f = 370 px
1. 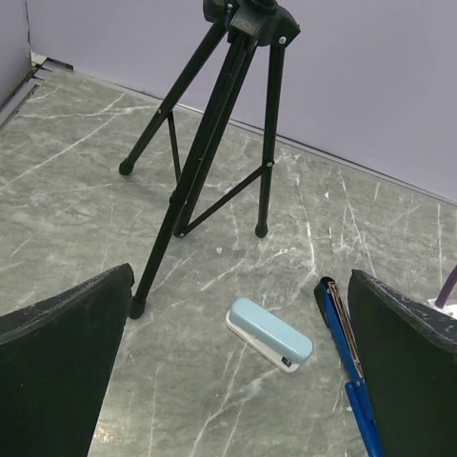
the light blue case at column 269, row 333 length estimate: 10 centimetres
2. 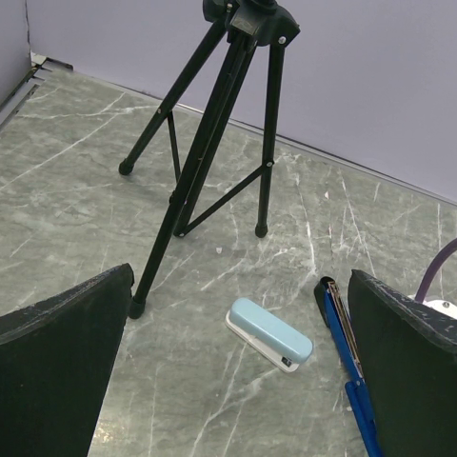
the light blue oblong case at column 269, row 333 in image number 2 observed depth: 42 centimetres
